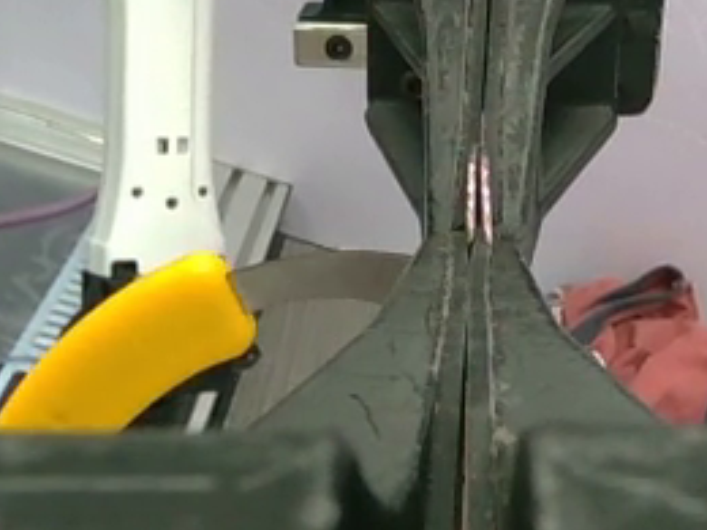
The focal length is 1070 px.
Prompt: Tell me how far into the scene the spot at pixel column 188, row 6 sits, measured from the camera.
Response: About 54.7 cm.

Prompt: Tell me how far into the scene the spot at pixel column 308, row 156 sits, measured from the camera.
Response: About 88.8 cm.

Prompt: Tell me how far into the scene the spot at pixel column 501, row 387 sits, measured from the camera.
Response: About 9.1 cm.

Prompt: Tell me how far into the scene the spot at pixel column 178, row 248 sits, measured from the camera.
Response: About 55.9 cm.

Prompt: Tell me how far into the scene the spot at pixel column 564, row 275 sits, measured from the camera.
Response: About 91.5 cm.

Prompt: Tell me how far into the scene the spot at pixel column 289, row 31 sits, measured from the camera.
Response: About 82.3 cm.

